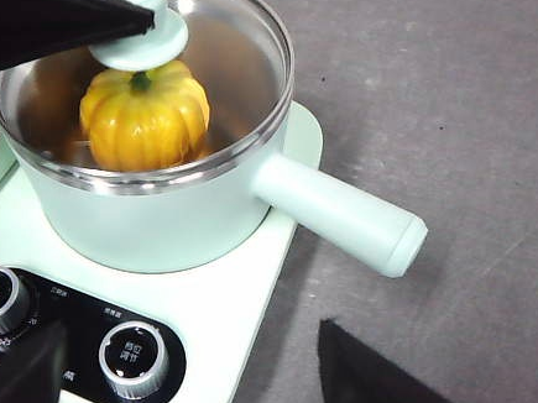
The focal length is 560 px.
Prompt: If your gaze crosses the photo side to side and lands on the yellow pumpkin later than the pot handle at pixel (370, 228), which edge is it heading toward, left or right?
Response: left

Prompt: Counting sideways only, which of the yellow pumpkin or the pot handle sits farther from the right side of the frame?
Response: the yellow pumpkin

